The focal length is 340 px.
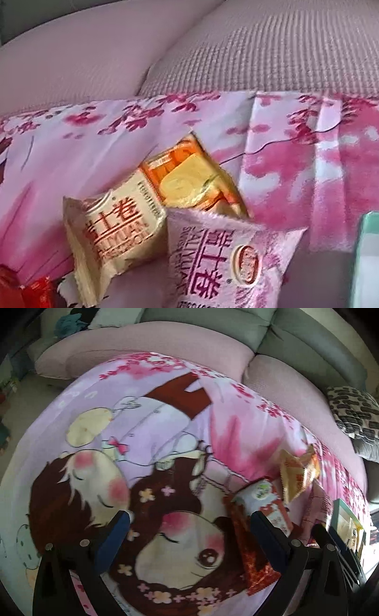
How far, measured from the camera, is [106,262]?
0.504ft

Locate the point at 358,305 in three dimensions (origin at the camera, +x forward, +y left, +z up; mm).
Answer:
(126, -75, -64)

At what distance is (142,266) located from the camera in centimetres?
17.3

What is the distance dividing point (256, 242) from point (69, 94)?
380mm

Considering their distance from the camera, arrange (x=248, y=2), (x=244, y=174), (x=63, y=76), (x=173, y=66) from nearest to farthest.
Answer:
(x=244, y=174), (x=173, y=66), (x=63, y=76), (x=248, y=2)

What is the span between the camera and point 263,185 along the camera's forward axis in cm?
19.9

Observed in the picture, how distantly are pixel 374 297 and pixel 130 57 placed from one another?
46.0cm

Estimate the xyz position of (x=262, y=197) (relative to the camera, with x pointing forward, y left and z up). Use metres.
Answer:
(0.192, -0.042, -0.024)

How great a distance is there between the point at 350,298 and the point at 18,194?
0.243 meters

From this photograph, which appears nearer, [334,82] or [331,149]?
[331,149]

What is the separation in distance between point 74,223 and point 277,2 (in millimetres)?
485

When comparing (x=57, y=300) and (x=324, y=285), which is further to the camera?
(x=57, y=300)

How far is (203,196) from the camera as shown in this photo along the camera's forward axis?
0.556ft

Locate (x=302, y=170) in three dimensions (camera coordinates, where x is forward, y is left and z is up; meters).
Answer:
(0.203, -0.069, -0.008)

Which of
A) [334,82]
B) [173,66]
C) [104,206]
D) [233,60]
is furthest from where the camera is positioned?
[173,66]

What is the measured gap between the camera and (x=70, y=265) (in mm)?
185

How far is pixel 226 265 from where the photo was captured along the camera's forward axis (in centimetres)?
12.1

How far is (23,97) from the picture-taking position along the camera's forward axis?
0.476 meters

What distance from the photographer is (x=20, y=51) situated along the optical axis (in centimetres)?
71.1

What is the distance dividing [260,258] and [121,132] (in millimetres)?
192

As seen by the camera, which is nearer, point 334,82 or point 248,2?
point 334,82

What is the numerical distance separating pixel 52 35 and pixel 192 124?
61.3cm

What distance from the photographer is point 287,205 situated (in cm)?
18.3
